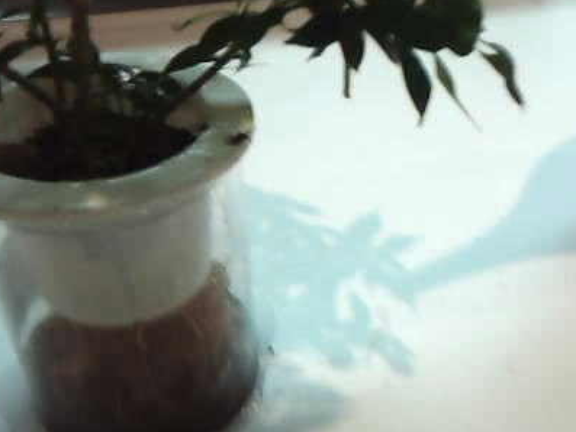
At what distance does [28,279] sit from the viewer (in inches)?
9.33

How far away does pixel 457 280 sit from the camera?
369 mm

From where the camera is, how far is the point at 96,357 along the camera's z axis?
0.257 metres

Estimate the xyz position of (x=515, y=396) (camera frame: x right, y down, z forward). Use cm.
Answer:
(10.8, 8.6, 30.3)

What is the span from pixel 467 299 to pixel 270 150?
0.642 ft

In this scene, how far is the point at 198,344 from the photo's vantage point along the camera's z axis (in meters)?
0.270

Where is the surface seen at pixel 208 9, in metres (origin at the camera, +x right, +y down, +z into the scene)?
(-0.082, -0.215, 0.706)

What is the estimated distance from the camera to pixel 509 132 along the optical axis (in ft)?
1.646

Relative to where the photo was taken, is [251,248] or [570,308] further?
[251,248]

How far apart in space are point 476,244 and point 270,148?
17.2cm

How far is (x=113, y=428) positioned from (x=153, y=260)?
0.088 meters

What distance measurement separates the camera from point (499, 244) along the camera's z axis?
1.294 feet

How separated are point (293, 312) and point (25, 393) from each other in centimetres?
13.3

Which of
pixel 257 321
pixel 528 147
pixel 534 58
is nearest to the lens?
pixel 257 321

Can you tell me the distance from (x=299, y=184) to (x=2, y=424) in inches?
9.05

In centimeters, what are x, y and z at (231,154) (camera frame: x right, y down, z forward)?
(-1.9, -2.0, 22.0)

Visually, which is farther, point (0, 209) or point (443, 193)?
point (443, 193)

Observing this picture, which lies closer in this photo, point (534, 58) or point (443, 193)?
point (443, 193)

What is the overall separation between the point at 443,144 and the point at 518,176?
0.209 feet

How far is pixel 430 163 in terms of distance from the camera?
0.469 meters

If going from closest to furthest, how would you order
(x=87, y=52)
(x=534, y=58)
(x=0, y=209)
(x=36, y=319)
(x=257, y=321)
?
1. (x=0, y=209)
2. (x=87, y=52)
3. (x=36, y=319)
4. (x=257, y=321)
5. (x=534, y=58)

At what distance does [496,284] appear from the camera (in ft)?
1.199

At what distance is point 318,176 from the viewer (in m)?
0.458
